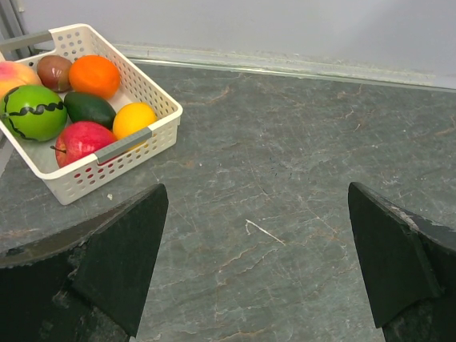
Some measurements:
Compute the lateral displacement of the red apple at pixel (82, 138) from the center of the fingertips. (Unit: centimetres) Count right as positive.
-23.6
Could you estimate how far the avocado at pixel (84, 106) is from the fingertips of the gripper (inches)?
17.1
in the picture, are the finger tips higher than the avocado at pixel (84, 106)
no
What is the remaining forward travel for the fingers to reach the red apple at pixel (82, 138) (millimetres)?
199
